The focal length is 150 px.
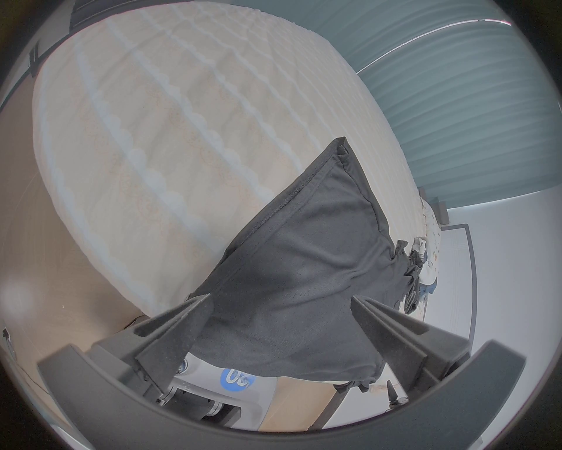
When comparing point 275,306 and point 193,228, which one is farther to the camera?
point 275,306

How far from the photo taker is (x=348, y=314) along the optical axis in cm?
22.3

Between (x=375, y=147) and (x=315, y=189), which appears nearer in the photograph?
(x=315, y=189)

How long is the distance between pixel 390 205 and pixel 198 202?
0.540 m

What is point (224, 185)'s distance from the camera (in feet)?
0.475

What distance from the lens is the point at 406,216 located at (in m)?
0.578

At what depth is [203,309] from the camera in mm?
81

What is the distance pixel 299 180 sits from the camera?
0.201 m

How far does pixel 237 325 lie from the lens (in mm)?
125

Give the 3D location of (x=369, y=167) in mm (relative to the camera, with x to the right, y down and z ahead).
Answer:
(248, -160, 369)

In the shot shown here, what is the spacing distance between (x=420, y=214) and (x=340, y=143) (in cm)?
113.3

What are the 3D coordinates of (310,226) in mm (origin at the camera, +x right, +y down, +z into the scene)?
(39, 1, 198)

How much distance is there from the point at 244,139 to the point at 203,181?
2.89 inches

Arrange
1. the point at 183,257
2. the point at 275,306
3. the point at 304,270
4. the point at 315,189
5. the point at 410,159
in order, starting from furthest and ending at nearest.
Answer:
1. the point at 410,159
2. the point at 315,189
3. the point at 304,270
4. the point at 275,306
5. the point at 183,257

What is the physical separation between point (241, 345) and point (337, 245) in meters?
0.187

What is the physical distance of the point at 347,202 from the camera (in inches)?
10.06

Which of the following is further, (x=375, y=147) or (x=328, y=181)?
(x=375, y=147)

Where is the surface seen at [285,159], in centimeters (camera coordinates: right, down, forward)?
(0.7, -8.9, 19.5)

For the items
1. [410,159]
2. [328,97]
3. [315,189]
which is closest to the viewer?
[315,189]

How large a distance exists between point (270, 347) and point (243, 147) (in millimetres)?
229

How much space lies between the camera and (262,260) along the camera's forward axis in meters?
0.152

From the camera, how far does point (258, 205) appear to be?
6.46 inches

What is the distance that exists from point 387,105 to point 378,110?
1.597ft
